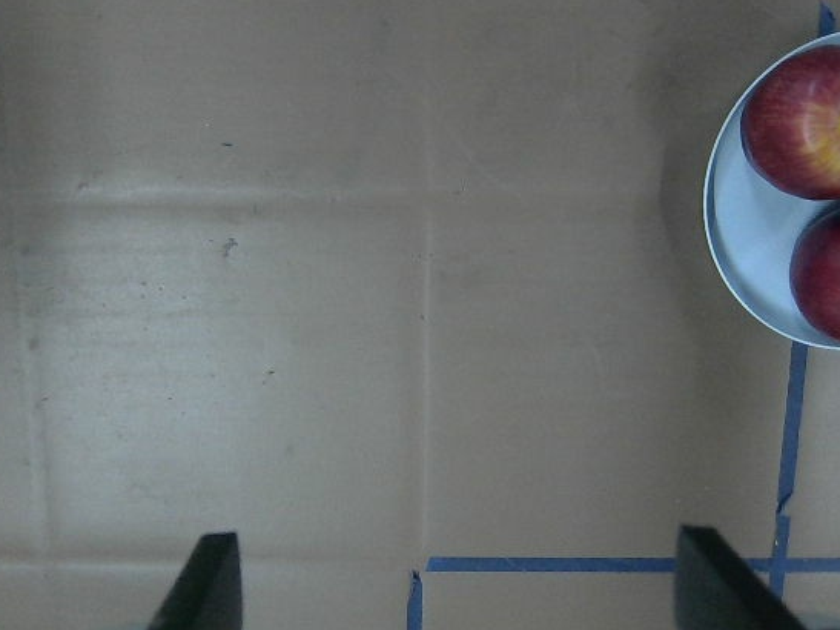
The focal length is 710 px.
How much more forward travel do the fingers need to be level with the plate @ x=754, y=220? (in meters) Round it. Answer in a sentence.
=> Only counting the approach direction, the plate @ x=754, y=220 is forward of the fingertip plane by 0.26 meters.
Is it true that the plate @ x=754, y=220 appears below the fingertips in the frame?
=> No.
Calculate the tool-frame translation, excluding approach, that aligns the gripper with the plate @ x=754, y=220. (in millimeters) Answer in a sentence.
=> Move the gripper 195 millimeters to the right and 74 millimeters up.
